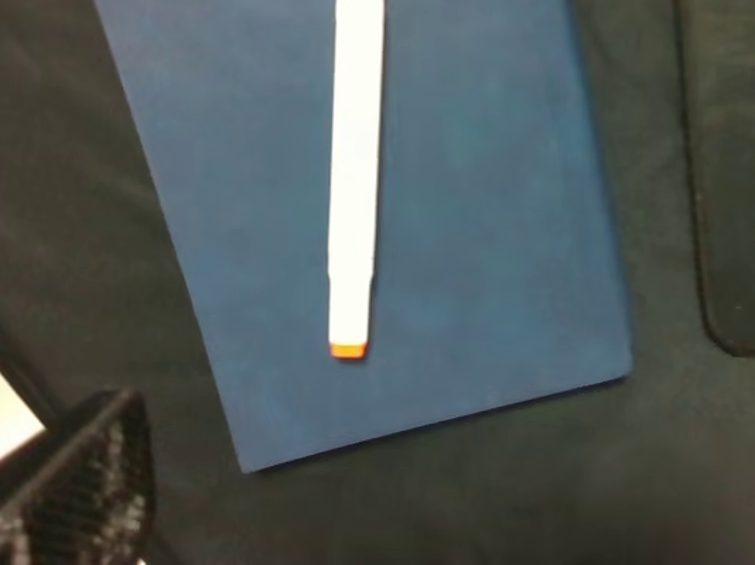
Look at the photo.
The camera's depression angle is 77°.
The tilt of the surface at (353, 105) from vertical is 88°.
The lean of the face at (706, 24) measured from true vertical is 88°.
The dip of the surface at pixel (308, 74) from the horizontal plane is 1°.
